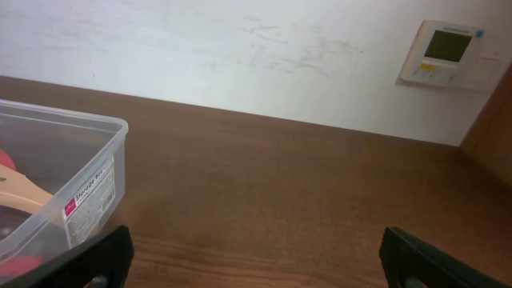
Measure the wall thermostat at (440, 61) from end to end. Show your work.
Actual size ≈ 12.8 cm
Edges: (436, 85), (447, 23)
Apparent size = sqrt((447 - 436)^2 + (85 - 23)^2) = 63 px
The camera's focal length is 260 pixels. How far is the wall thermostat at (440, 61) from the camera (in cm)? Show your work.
Depth = focal length * actual size / apparent size = 260 * 12.8 / 63 = 52.8 cm
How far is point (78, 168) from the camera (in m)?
0.328
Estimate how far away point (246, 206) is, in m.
0.354
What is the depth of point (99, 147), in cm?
30.9
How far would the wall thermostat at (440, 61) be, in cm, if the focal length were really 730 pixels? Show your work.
Depth = focal length * actual size / apparent size = 730 * 12.8 / 63 = 148.3 cm
